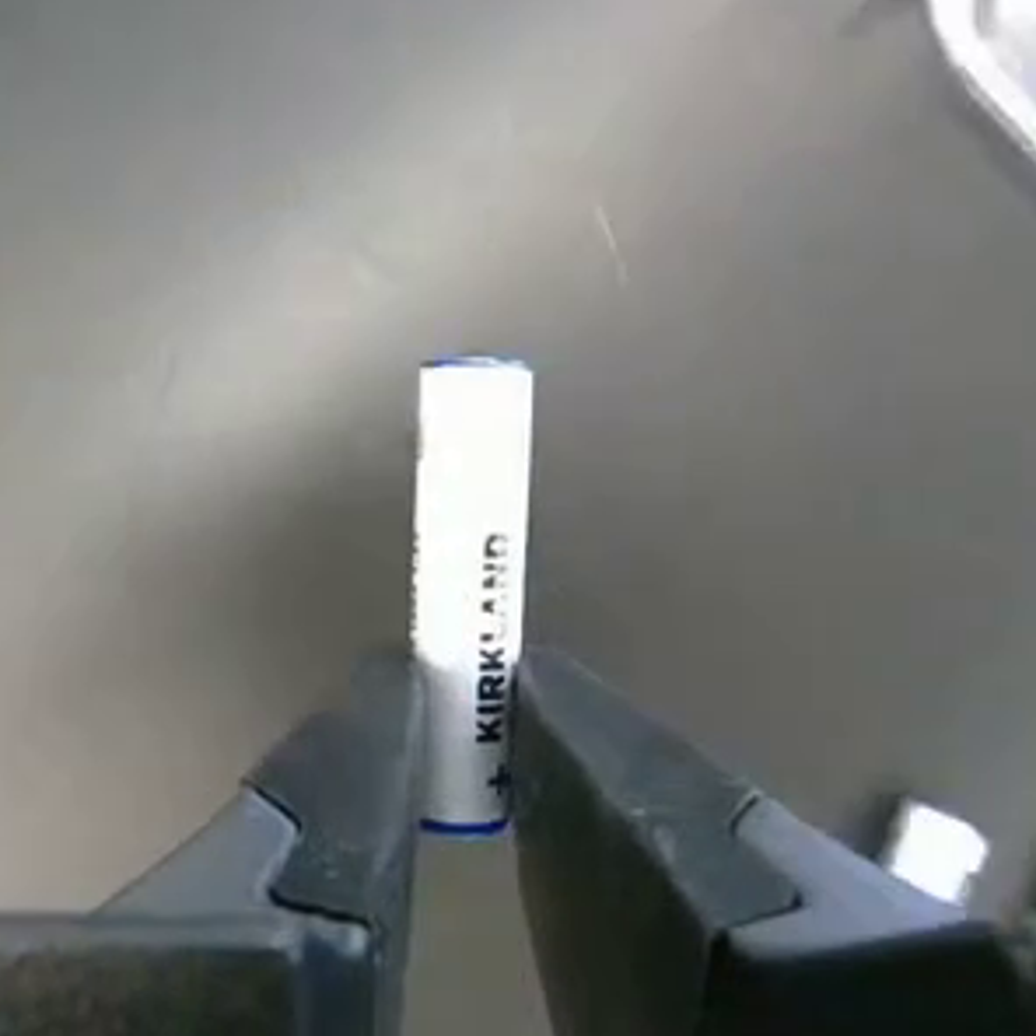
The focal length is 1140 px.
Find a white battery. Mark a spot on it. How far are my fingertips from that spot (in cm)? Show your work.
Where the fingertips would meet: at (465, 710), depth ≈ 11.0 cm
White battery: at (477, 600), depth ≈ 9.8 cm
Ahead = object depth - fingertip depth = 9.8 - 11.0 = -1.2 cm
Right of the fingertips ≈ 0.0 cm
Down from the fingertips ≈ -1.1 cm
Distance = √(ahead² + right² + down²) = √((-1.2)² + 0.0² + (-1.1)²) = 1.6 cm
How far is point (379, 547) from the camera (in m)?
0.166
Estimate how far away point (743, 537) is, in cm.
16.6
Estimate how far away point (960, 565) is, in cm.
16.7
